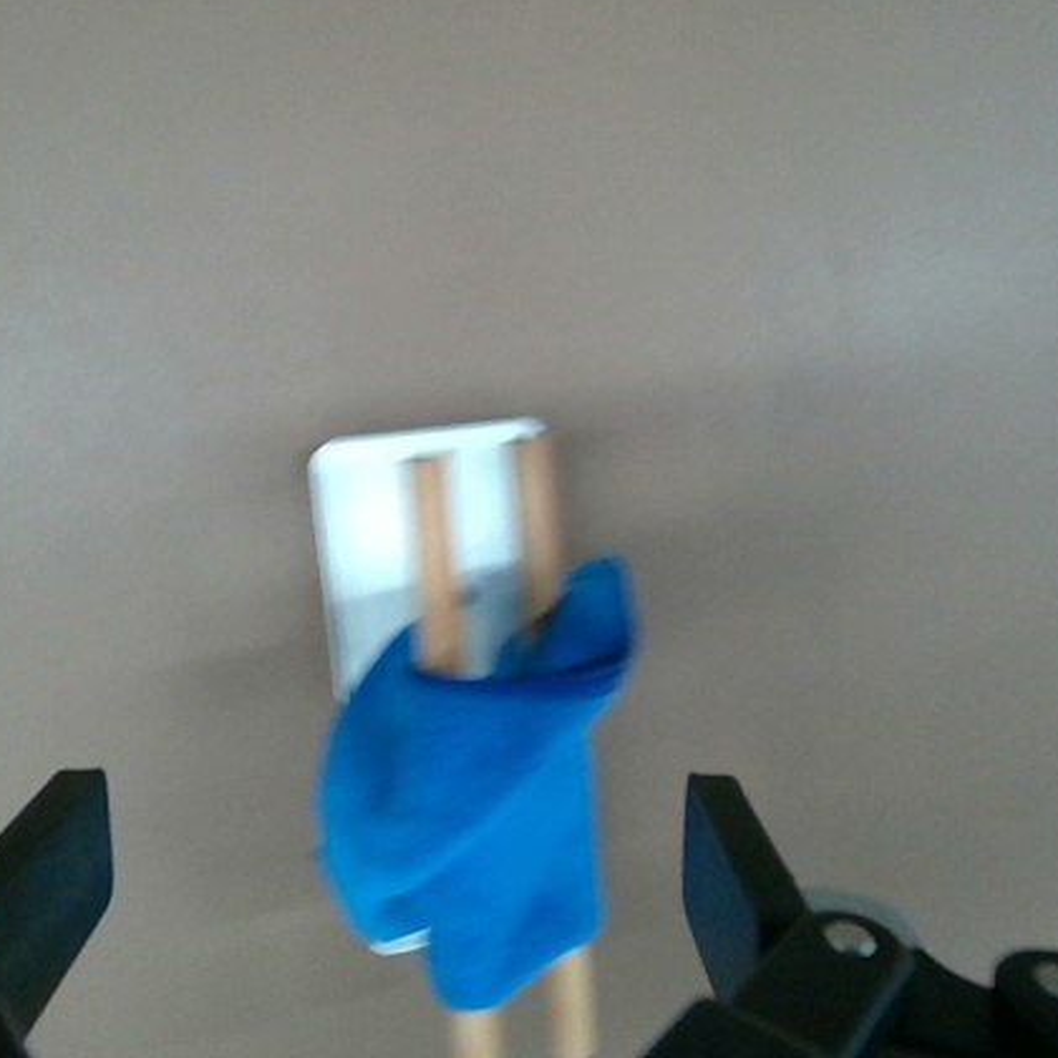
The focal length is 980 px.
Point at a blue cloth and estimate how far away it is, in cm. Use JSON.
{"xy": [454, 792], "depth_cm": 31.5}
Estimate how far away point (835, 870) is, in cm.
49.3
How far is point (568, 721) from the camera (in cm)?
32.1
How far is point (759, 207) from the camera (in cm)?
47.1
